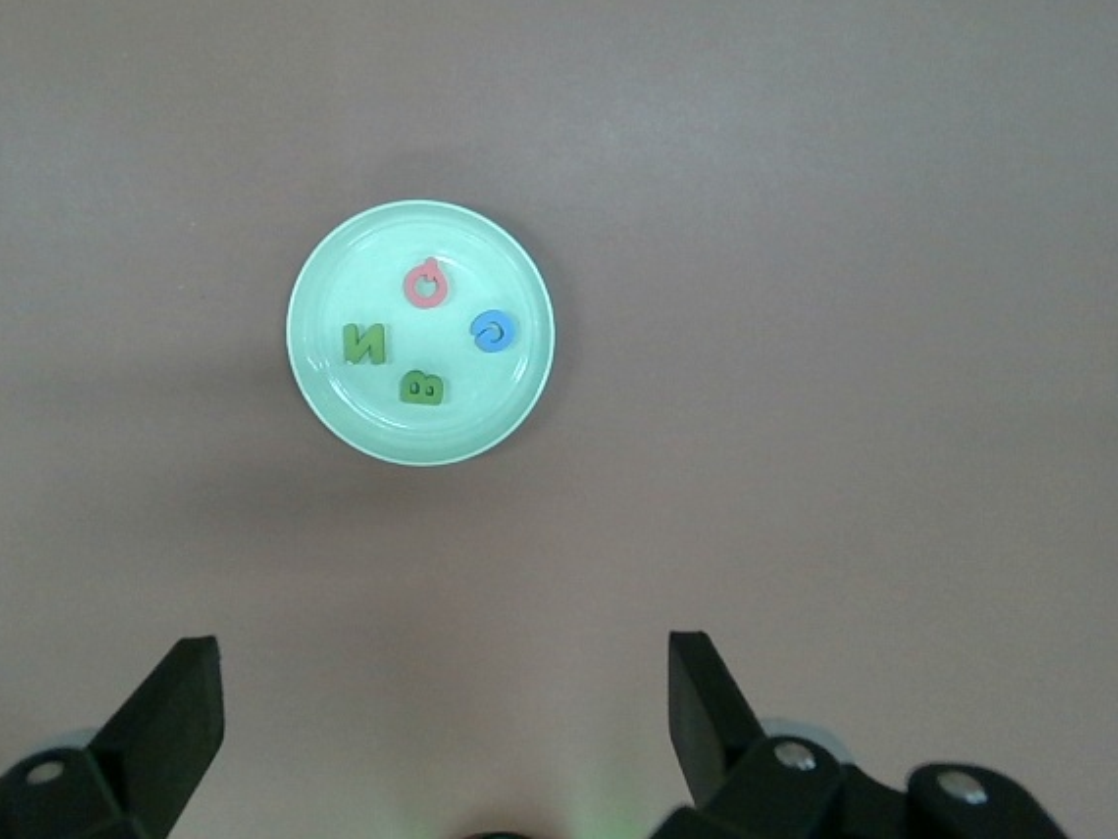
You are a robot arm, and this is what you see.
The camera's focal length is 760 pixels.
**Question:** How wide should I open the fingers to get around the mint green plate?
**Answer:** around 0.197 m

**Question:** What's the distance from my viewpoint to the mint green plate?
**Answer:** around 0.585 m

